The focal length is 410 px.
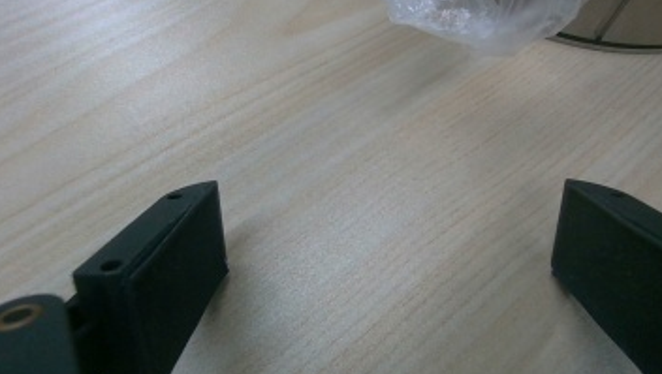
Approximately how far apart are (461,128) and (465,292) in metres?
0.050

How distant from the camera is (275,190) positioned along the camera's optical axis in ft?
0.383

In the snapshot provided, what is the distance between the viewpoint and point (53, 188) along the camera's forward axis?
4.70 inches

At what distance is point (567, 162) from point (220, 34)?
0.400ft

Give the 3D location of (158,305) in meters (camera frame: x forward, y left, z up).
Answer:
(0.067, 0.027, -0.019)

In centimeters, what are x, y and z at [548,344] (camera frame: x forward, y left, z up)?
(9.6, -5.2, -3.8)

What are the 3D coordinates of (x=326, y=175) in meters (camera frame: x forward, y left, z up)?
(0.118, 0.001, 0.003)

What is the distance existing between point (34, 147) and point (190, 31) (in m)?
0.061

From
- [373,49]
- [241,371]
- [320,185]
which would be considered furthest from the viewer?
[373,49]

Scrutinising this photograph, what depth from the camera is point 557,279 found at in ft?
0.335

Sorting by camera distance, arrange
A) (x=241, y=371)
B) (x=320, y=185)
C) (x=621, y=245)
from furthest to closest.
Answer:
(x=320, y=185)
(x=241, y=371)
(x=621, y=245)

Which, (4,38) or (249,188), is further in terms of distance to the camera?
(4,38)

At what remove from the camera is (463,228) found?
0.360 feet

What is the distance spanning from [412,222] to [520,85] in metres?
0.063

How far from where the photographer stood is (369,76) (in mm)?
134

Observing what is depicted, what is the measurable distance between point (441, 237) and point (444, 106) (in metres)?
0.045

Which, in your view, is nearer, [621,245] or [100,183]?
[621,245]

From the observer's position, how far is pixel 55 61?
14.1 cm

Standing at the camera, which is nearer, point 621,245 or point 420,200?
point 621,245

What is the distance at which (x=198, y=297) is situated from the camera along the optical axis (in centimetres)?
8.0

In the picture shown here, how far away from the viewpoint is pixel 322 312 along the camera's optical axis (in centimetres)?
10.2

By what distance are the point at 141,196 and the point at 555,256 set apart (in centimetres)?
11.1

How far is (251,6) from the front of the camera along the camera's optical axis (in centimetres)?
15.0
